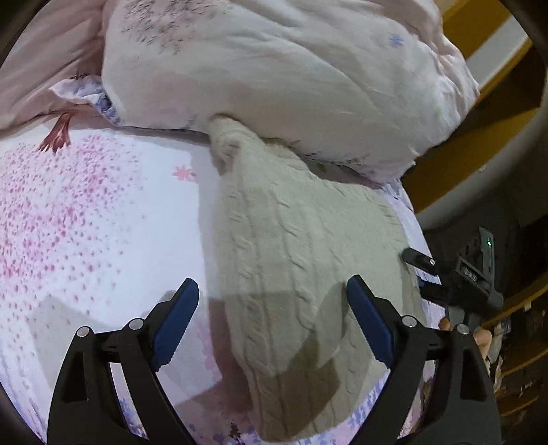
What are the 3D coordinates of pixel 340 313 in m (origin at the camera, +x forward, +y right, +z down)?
(0.118, 0.042, 0.056)

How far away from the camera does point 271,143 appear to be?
22.2cm

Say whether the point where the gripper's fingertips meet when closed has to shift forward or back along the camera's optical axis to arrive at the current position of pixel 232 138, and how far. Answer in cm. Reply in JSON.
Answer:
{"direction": "forward", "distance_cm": 2.7}

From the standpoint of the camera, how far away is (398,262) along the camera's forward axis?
21.8 cm

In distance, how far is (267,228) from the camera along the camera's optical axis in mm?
124

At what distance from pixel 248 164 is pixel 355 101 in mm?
132

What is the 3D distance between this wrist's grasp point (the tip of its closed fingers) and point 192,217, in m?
0.08

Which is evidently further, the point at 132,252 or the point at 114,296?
the point at 132,252

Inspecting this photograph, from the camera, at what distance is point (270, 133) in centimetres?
20.8

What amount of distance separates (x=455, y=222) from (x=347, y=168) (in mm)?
3779

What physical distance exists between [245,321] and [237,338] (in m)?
0.01

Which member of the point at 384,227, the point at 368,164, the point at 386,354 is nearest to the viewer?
the point at 386,354

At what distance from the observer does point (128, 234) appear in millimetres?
123

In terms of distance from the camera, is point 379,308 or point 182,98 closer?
point 379,308

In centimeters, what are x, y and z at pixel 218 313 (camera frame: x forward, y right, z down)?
(13.2, -3.8, 6.2)

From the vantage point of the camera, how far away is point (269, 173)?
14.7 cm

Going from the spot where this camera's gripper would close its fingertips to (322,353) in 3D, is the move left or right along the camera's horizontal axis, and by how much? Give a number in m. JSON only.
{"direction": "right", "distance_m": 0.028}

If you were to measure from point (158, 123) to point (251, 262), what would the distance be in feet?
0.53

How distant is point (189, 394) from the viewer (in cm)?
9.0

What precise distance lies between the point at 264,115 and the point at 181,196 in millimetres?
106

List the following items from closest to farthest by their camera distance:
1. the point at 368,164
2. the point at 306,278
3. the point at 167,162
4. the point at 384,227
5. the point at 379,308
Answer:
1. the point at 379,308
2. the point at 306,278
3. the point at 167,162
4. the point at 384,227
5. the point at 368,164

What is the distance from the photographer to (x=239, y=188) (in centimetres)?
13.8

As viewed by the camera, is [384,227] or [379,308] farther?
[384,227]

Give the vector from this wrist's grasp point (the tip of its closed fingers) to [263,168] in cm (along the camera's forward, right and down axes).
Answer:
(1.8, -0.7, -7.4)

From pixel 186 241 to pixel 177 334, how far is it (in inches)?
3.10

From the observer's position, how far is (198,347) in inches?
4.42

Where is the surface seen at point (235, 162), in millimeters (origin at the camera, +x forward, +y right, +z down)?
(151, -28, -45)
